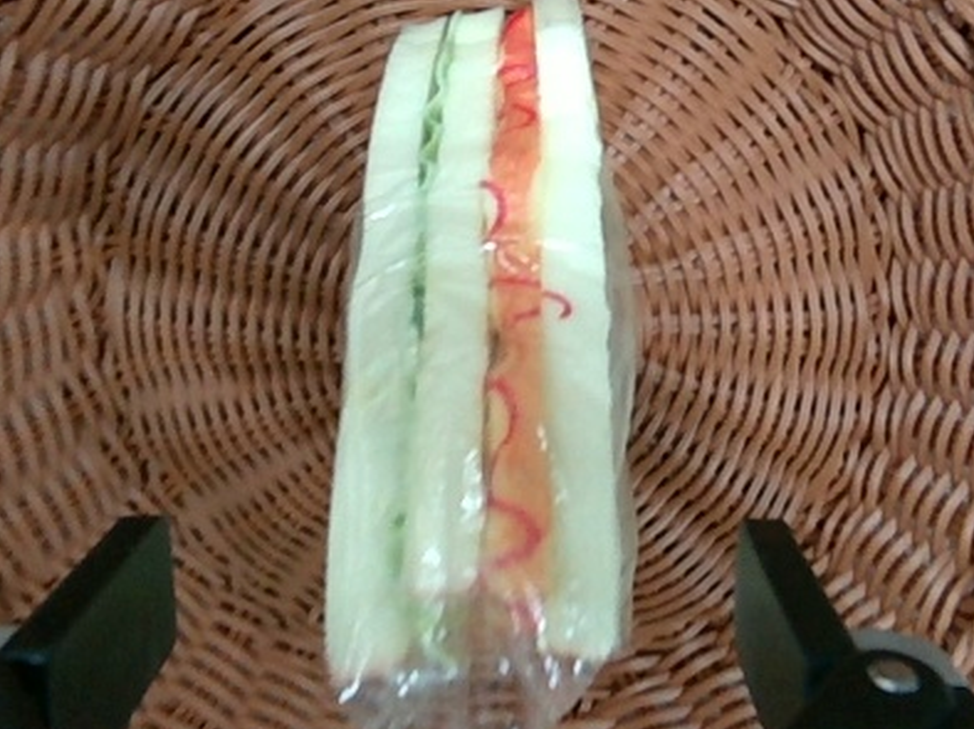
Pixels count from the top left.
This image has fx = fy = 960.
- Of the basket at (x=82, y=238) and the sandwich, which is nearer to your fingertips?
(a) the sandwich
(b) the basket
- a
